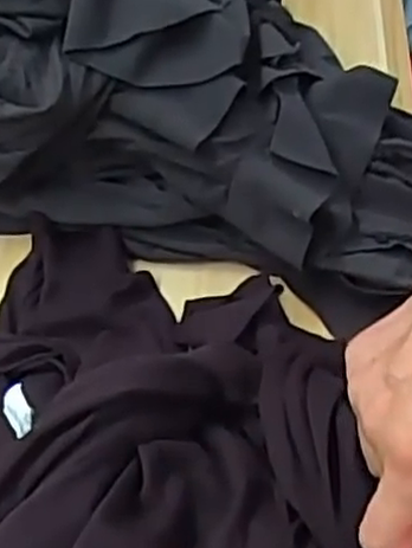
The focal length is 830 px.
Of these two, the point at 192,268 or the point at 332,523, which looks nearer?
the point at 332,523

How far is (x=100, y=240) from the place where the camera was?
2.404ft

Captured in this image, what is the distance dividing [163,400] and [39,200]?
291 millimetres

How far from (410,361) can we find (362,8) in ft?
3.623

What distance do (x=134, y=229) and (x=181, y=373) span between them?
0.783 ft

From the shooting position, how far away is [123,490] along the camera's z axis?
1.484ft

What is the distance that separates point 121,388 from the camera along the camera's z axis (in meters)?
0.485

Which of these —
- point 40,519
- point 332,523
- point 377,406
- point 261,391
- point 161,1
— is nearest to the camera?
point 377,406

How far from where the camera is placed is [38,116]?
0.668m

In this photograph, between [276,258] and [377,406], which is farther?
[276,258]

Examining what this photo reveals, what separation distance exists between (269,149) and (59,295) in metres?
0.218

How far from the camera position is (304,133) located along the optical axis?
2.405 ft

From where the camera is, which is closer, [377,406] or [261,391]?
[377,406]

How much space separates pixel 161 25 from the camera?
709 mm

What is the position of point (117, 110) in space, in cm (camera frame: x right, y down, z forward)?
(-7.5, -13.9, 70.3)

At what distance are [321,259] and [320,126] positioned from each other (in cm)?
12.9

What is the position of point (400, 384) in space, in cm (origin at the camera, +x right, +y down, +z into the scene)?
(7.3, 4.1, 31.0)

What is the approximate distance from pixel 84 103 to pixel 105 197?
0.277ft

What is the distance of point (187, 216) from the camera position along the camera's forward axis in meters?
0.728

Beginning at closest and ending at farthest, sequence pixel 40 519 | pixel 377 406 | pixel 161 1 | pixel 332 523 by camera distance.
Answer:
1. pixel 377 406
2. pixel 40 519
3. pixel 332 523
4. pixel 161 1

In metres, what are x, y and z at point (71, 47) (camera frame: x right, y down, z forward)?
(-0.111, -0.186, 0.680)

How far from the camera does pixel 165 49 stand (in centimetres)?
70.9

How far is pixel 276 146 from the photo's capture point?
28.15 inches
